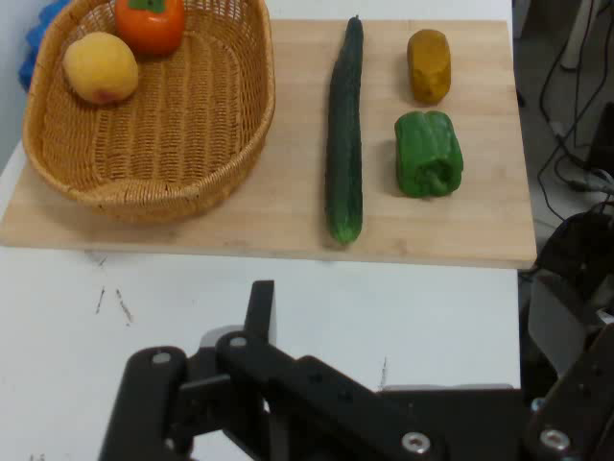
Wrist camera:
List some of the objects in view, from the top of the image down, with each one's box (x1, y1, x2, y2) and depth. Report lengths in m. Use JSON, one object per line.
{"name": "wicker basket", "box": [23, 0, 274, 222], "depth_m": 0.687}
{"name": "orange persimmon", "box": [115, 0, 185, 56], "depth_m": 0.697}
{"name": "blue plastic object", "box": [18, 0, 70, 91], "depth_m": 0.805}
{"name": "green cucumber", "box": [325, 16, 364, 244], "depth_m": 0.586}
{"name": "wooden board", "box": [0, 20, 535, 268], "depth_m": 0.624}
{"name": "yellow potato", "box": [407, 30, 452, 105], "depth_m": 0.666}
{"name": "yellow potato", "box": [63, 32, 138, 105], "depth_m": 0.655}
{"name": "green bell pepper", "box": [394, 111, 463, 198], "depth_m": 0.574}

